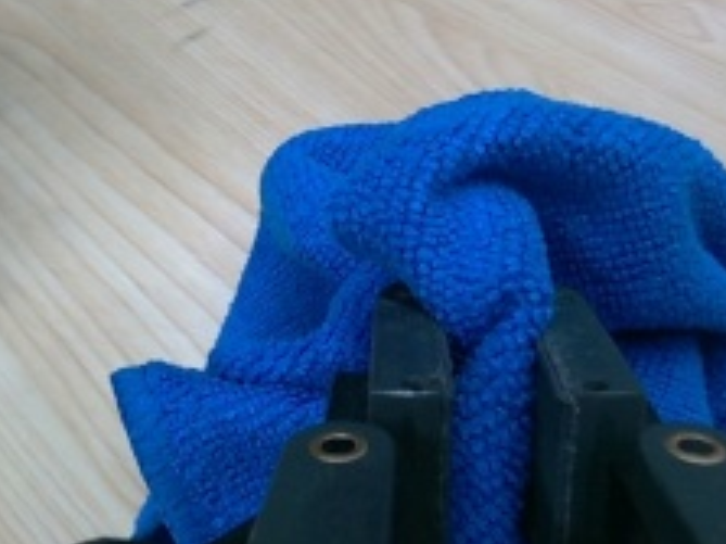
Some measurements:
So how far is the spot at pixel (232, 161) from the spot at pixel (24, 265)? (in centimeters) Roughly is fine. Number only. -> 7
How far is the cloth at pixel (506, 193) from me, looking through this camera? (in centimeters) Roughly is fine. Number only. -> 10
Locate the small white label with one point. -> small white label not found
